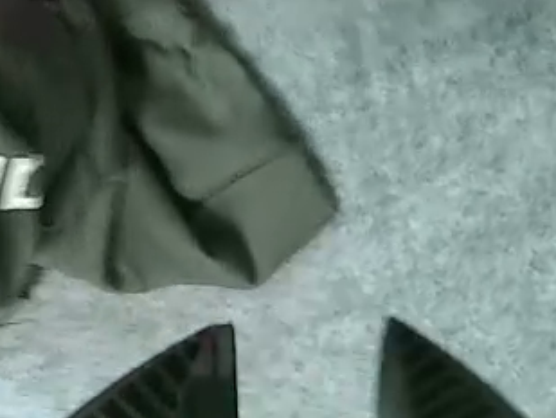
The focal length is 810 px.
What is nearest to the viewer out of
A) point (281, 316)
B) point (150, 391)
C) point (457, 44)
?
point (150, 391)

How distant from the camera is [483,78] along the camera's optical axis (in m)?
0.219

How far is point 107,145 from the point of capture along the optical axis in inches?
8.21

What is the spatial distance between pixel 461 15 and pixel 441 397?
131 millimetres

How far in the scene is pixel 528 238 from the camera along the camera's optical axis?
8.92 inches

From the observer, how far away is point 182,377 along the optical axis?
0.391 ft

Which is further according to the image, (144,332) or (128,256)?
(144,332)

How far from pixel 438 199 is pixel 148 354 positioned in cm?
10.1

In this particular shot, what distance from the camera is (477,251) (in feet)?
0.753

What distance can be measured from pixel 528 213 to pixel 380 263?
4.3cm

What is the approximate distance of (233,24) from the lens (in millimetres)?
225

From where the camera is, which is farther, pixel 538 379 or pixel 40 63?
pixel 538 379

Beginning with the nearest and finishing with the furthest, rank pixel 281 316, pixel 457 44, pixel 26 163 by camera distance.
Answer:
1. pixel 26 163
2. pixel 457 44
3. pixel 281 316

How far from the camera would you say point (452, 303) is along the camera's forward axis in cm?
23.4

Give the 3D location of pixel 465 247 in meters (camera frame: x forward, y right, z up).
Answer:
(0.230, 0.053, -0.011)

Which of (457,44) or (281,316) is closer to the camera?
(457,44)

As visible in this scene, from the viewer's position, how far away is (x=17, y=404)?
26.4 centimetres

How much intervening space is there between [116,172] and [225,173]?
3.0cm

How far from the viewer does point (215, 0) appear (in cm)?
22.5

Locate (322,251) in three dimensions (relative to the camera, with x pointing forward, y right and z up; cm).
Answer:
(23.6, 1.3, -1.2)

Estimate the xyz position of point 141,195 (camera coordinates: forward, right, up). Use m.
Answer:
(0.220, -0.037, 0.004)

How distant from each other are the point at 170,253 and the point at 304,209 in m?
0.039
